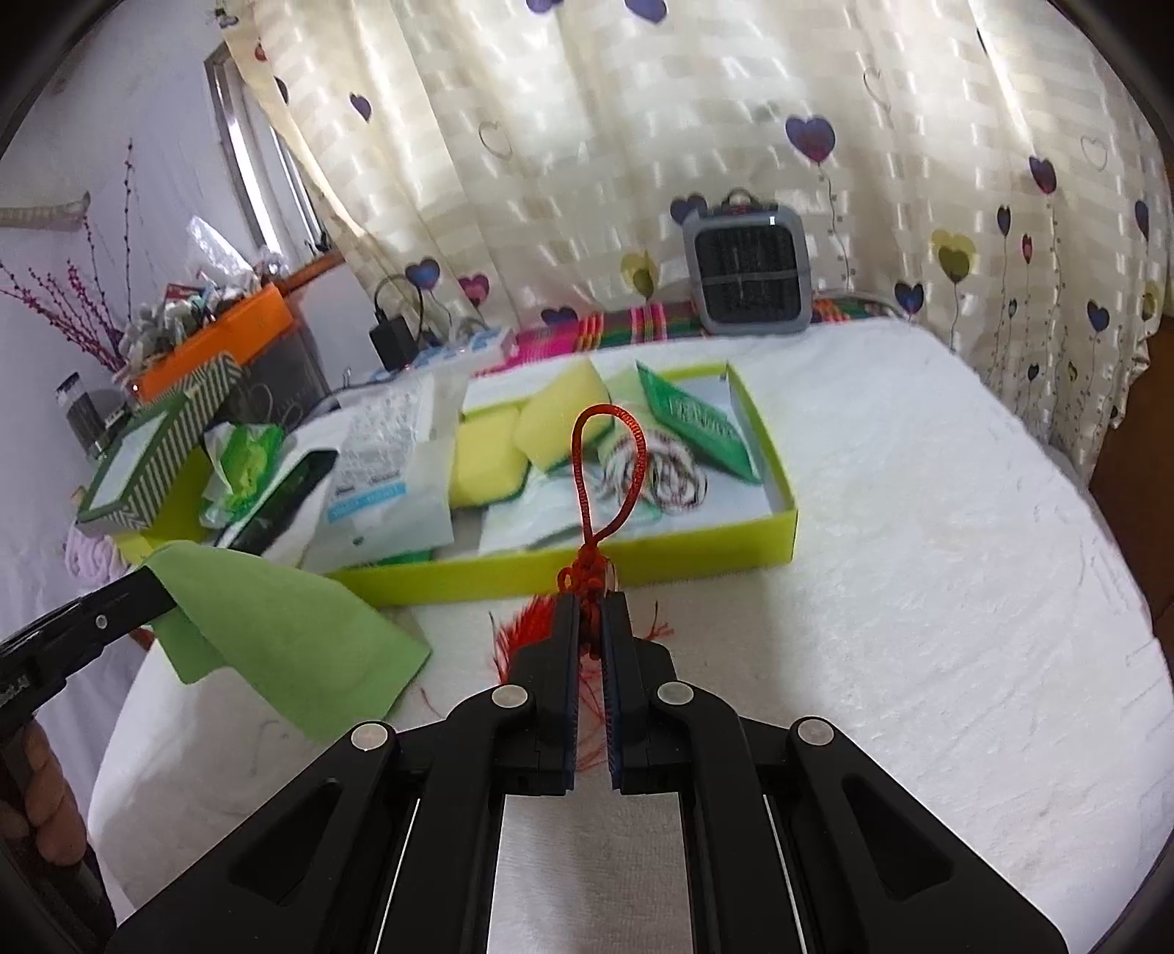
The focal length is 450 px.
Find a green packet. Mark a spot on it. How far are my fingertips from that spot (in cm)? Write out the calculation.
Where the fingertips would meet: at (588, 615), depth ≈ 12.9 cm
Green packet: at (690, 419), depth ≈ 24.2 cm
Forward = object depth − fingertip depth = 24.2 − 12.9 = 11.3 cm
Right of the fingertips ≈ 5.7 cm
Down from the fingertips ≈ -7.6 cm
Distance = √(forward² + right² + down²) = √(11.3² + 5.7² + (-7.6)²) = 14.8 cm
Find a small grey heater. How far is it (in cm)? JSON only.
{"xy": [748, 253], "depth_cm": 35.3}
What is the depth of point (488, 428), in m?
0.269
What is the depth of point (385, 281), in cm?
50.9
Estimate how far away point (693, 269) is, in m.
0.390
